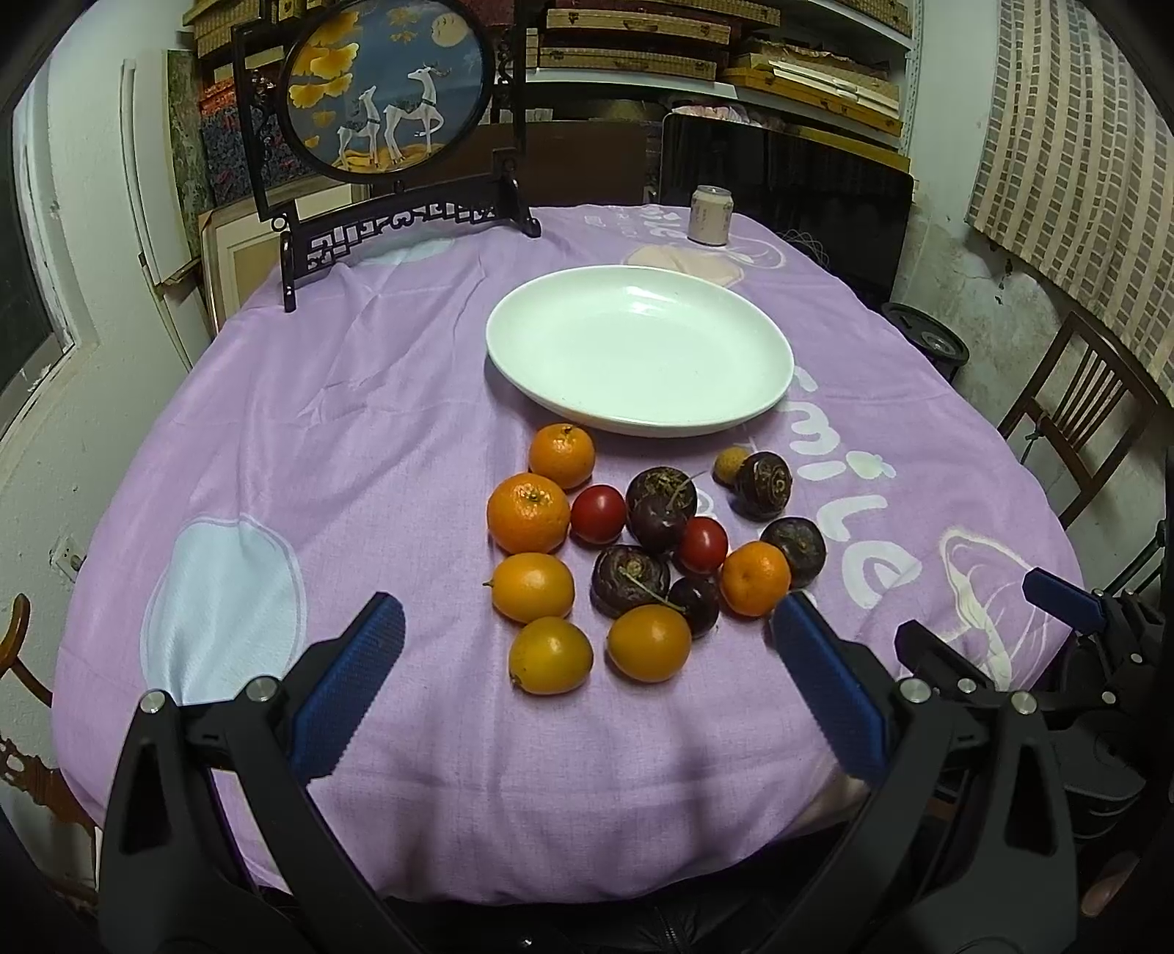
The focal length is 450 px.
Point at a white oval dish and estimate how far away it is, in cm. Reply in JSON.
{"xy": [625, 349], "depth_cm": 38.2}
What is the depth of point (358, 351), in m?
0.38
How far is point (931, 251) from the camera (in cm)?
117.4
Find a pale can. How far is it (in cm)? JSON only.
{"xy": [711, 210], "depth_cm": 58.2}
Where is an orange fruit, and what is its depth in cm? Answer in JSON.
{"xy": [527, 511], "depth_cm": 23.0}
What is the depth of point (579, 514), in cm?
24.2
